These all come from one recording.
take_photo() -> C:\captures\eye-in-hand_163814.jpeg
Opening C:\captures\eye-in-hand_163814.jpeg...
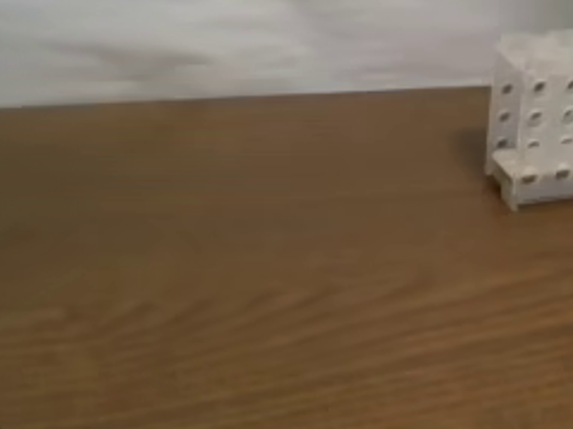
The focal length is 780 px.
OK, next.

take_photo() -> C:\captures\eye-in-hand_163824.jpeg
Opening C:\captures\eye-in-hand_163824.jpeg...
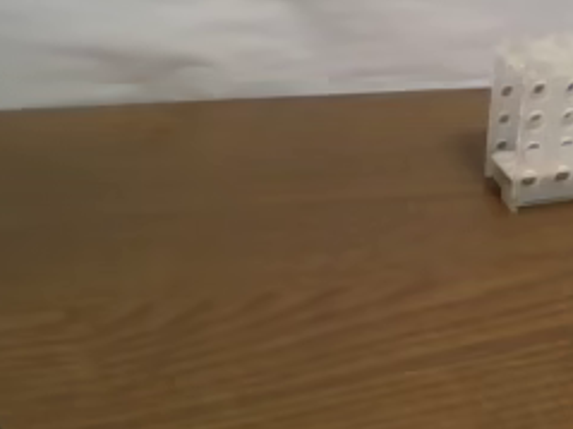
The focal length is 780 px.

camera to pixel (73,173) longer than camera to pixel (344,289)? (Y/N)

Y

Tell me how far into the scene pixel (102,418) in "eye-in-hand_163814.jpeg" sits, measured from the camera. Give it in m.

0.343

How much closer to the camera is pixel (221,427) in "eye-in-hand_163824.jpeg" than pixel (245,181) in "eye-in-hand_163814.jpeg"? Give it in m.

0.173

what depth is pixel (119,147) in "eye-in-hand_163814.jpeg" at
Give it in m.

0.554

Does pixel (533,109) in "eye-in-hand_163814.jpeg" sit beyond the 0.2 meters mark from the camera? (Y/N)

Y

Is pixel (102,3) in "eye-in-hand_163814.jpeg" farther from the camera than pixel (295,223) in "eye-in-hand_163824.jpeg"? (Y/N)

Y

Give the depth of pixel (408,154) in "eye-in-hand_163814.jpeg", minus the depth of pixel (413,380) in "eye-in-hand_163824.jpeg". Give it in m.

0.180

